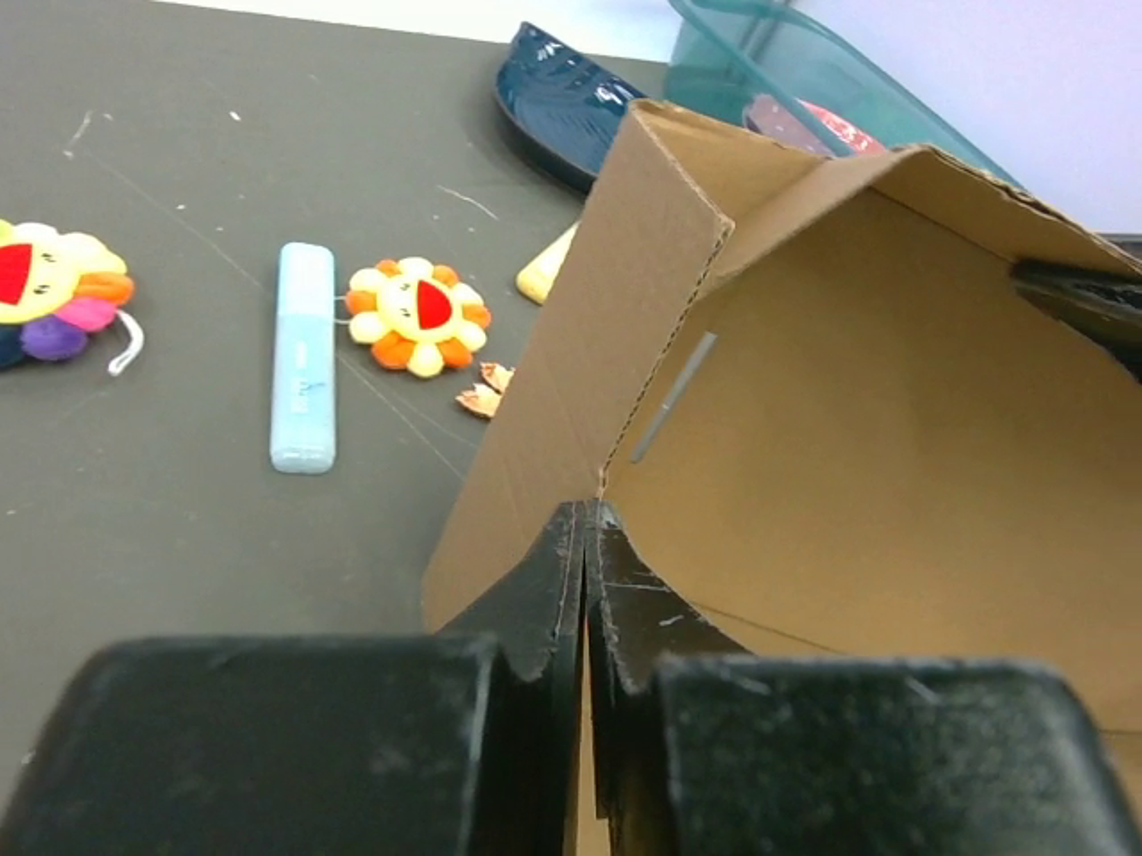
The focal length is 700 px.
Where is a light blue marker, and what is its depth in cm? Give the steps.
Pixel: (302, 357)
Opposite edges: (273, 358), (334, 358)
Apparent span = 334 − 273 = 61 px
True span ≈ 2.3 cm
Distance from the camera = focal length × true span ÷ apparent span = 700 × 2.3 ÷ 61 = 26.4 cm
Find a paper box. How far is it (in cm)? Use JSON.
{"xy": [857, 411], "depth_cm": 24.2}
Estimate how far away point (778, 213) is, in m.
0.156
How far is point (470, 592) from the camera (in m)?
0.207
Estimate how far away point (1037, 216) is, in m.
0.144
